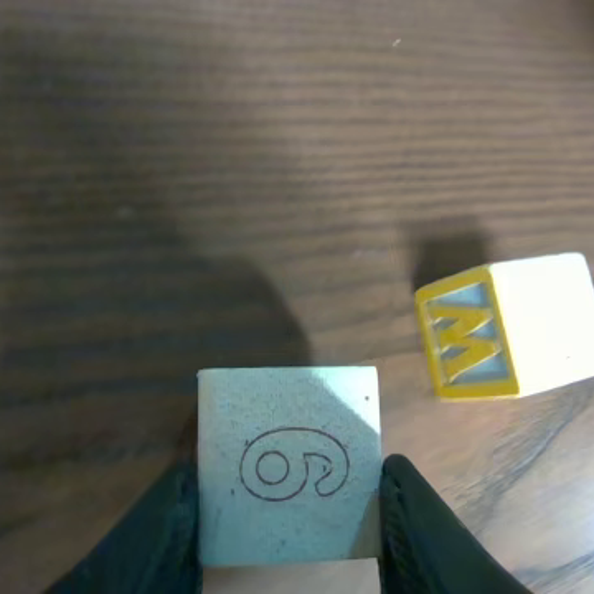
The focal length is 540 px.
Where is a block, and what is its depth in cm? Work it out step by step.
Pixel: (287, 418)
Edge pixels: (288, 369), (291, 562)
Size in pixels = √((291 − 288)² + (562 − 369)²) = 193 px
Physical size ≈ 3.0 cm
Depth = focal length × physical size ÷ size in pixels = 540 × 3.0 ÷ 193 = 8.4 cm
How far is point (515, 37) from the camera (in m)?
0.186
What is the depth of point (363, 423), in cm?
8.7
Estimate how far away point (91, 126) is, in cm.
11.8
